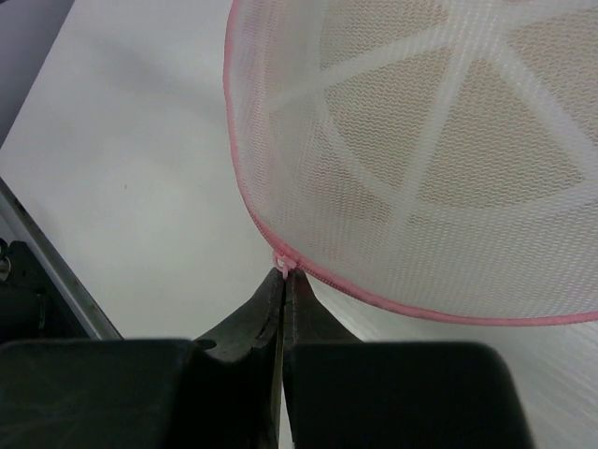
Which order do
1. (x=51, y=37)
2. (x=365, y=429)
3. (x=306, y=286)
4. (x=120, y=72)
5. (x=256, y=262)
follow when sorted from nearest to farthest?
(x=365, y=429) → (x=306, y=286) → (x=256, y=262) → (x=120, y=72) → (x=51, y=37)

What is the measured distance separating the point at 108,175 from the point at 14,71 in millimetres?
260

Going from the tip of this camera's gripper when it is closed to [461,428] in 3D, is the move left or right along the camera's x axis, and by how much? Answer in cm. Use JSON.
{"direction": "right", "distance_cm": 1.8}

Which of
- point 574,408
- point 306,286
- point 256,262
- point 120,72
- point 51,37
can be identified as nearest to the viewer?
point 306,286

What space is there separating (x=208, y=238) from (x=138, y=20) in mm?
268

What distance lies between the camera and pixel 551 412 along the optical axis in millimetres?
175

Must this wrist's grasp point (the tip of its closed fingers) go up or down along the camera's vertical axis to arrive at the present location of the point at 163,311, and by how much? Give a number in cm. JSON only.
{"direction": "down", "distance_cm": 4.4}

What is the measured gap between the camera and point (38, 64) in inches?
18.94

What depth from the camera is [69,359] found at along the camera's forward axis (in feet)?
0.110

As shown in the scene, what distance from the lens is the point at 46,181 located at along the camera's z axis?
413 mm

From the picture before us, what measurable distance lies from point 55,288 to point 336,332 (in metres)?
0.384

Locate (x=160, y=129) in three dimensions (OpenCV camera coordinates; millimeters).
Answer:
(-128, -94, 337)

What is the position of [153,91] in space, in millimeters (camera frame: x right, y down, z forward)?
(-141, -135, 352)

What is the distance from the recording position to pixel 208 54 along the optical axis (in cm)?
32.5

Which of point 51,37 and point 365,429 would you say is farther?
point 51,37

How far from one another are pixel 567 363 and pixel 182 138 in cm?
30.8

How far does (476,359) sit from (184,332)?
0.278 metres

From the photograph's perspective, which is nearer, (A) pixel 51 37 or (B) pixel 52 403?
(B) pixel 52 403

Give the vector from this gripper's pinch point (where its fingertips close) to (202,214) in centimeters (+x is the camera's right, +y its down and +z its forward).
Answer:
(-7.3, -3.3, 14.6)

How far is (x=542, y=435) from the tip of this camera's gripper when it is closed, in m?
0.146

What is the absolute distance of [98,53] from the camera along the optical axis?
40.9 cm

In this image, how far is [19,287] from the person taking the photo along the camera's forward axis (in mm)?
378

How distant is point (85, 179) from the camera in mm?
378

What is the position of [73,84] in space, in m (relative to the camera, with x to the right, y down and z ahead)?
(-0.262, -0.170, 0.421)

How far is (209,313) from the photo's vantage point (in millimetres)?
274

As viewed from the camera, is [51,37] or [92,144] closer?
[92,144]

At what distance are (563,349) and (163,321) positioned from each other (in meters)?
0.265
